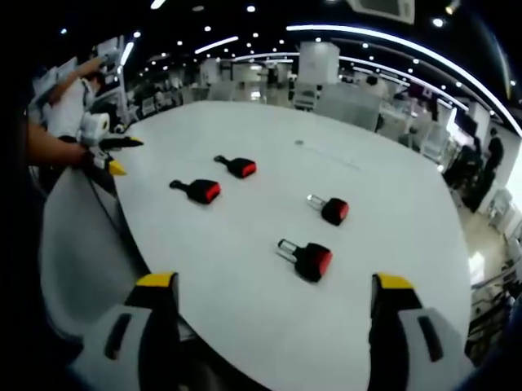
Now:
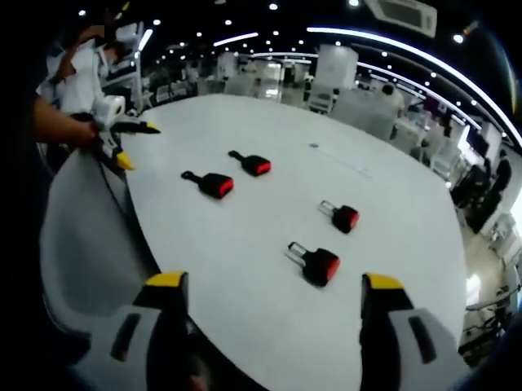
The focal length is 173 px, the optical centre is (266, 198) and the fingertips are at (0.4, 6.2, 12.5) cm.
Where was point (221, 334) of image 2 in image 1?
[216, 335]
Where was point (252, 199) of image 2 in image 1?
[240, 202]
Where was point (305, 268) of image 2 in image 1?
[297, 264]
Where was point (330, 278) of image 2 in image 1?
[323, 272]
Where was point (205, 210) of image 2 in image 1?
[194, 216]
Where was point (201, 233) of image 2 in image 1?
[191, 238]
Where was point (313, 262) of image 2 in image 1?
[304, 258]
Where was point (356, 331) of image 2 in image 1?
[366, 331]
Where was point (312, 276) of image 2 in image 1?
[304, 272]
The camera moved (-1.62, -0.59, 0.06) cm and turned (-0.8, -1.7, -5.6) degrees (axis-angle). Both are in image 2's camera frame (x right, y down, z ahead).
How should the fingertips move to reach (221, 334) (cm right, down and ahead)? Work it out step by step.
Same point in image 1: (216, 335)
Lens distortion: too large to triangulate
Depth by eye ~ 16.6 cm
Right of the camera ~ -5.9 cm
Down from the camera ~ 17.5 cm
Offset = (right, down, depth) - fingertips = (-5.9, 17.5, 16.6) - (0.4, 6.2, 12.5) = (-6.3, 11.3, 4.1) cm
Is that point where the fingertips would close? no
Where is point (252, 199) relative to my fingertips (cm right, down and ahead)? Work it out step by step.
Same point in image 1: (240, 202)
Lens distortion: small
Without the rotation = (240, 202) rotated by (0.8, 1.7, 5.6) degrees = (245, 197)
Shift in x = 245 - 252 = -7 px, too small to triangulate
Depth by eye ~ 36.0 cm
Right of the camera = (x - centre x) * depth / focal length = (252 - 266) * 36.0 / 173 = -2.9 cm
Down from the camera = (y - centre y) * depth / focal length = (199 - 198) * 36.0 / 173 = 0.2 cm
Offset = (right, down, depth) - fingertips = (-2.9, 0.2, 36.0) - (0.4, 6.2, 12.5) = (-3.3, -6.0, 23.5) cm
Is that point where the fingertips would close? no
